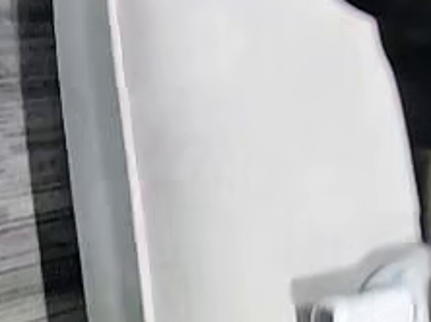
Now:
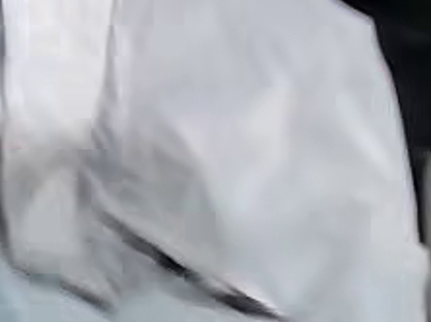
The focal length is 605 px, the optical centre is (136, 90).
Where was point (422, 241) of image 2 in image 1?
on the gripper
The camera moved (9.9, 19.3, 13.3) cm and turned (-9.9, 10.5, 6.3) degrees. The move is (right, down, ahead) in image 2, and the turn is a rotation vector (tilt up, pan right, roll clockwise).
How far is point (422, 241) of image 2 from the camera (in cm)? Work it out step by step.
Same point in image 1: it moves with the camera, so can't triangulate
Estimated depth ≈ 8.4 cm
